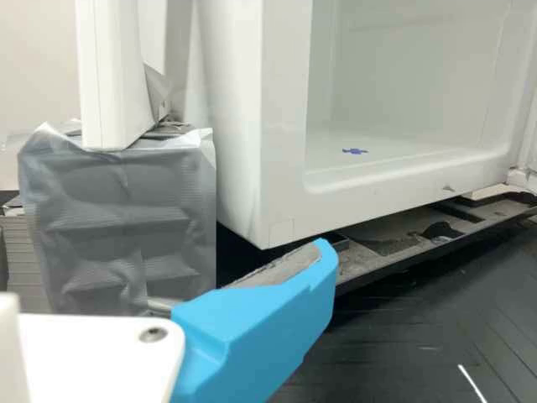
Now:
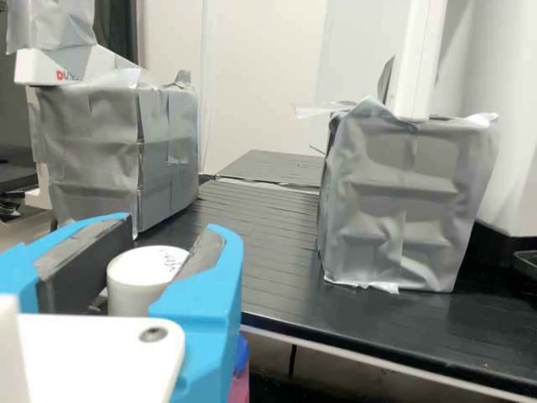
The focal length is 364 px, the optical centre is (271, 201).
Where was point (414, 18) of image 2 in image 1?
[79, 26]
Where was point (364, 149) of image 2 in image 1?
[61, 189]
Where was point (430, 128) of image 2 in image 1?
[133, 156]
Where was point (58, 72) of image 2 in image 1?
out of view
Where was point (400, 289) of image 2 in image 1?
hidden
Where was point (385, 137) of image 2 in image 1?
[83, 171]
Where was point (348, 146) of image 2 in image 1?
[38, 188]
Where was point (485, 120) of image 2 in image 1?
[197, 138]
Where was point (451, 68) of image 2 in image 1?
[194, 71]
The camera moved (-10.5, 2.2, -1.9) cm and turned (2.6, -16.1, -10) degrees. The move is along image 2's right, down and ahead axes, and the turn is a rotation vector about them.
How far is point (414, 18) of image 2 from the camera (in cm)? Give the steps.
In image 1: (79, 26)
Lens distortion: small
Corrected for the turn = (79, 26) rotated by (-2.6, 16.1, 10) degrees = (225, 41)
Shift in x = 225 - 414 = -189 px
Pixels from centre = 225 - 271 = -46 px
Depth = (focal length * move right - pixels from centre * move ahead) / shift = (364 * (-10.5) - (-46) * (-1.9)) / (-189) = (-3822 - 87.4) / (-189) = -3909.4 / (-189) = 20.7 cm
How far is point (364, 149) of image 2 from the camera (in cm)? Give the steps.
In image 1: (61, 189)
Lens distortion: small
Corrected for the turn = (61, 189) rotated by (-2.6, 16.1, 10) degrees = (184, 182)
Shift in x = 184 - 364 = -180 px
Pixels from centre = 184 - 271 = -87 px
Depth = (focal length * move right - pixels from centre * move ahead) / shift = (364 * (-10.5) - (-87) * (-1.9)) / (-180) = (-3822 - 165.3) / (-180) = -3987.3 / (-180) = 22.2 cm
